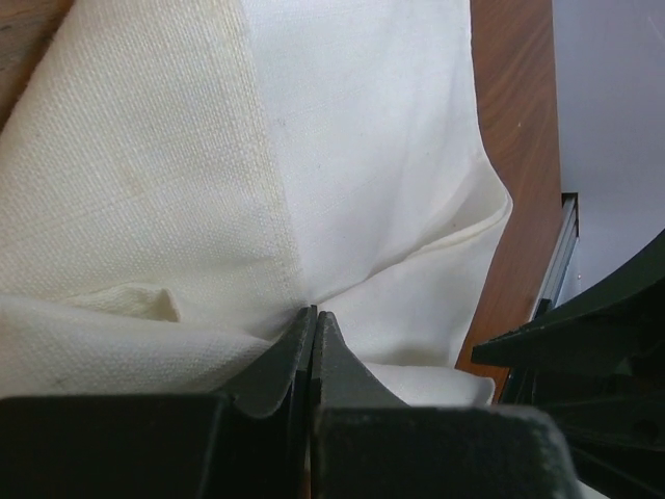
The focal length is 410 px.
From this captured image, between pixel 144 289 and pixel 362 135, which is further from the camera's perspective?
pixel 362 135

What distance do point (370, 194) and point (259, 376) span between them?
106 mm

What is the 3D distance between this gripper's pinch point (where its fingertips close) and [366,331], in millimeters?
37

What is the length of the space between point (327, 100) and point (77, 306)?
105 mm

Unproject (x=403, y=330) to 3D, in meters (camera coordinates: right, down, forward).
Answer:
(0.032, 0.038, 0.202)

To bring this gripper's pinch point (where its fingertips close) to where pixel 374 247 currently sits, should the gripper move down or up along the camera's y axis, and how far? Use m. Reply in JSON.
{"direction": "up", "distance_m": 0.027}

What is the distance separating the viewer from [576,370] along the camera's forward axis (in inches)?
7.58

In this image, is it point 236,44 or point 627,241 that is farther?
point 627,241

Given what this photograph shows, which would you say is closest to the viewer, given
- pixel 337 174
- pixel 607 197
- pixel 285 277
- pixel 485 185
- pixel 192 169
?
pixel 192 169

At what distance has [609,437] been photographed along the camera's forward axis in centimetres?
14.4

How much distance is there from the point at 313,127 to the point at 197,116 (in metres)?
0.050

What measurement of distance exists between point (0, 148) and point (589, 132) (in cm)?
61.1

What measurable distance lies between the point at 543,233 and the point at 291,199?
411 millimetres

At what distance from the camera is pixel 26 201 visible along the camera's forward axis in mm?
79

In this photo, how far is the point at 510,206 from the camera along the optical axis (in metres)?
0.262

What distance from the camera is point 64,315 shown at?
0.080m

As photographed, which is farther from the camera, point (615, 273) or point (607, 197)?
point (607, 197)

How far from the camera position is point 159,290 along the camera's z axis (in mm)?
101

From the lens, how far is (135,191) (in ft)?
0.308

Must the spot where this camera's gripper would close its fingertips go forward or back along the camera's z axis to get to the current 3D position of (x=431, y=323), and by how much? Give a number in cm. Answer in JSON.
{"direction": "forward", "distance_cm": 7.3}

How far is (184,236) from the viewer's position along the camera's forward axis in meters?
0.105

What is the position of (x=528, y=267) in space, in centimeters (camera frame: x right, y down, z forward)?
(19.6, 1.5, 41.8)

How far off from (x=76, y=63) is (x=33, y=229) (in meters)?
0.035

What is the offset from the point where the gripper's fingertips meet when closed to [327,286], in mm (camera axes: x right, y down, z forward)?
(4, -11, 10)

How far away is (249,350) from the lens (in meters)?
0.112

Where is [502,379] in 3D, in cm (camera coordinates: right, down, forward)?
(14.9, 11.6, 36.7)

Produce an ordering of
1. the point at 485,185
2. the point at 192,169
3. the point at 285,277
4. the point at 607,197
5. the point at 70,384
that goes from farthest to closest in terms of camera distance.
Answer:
the point at 607,197 > the point at 485,185 > the point at 285,277 > the point at 192,169 > the point at 70,384
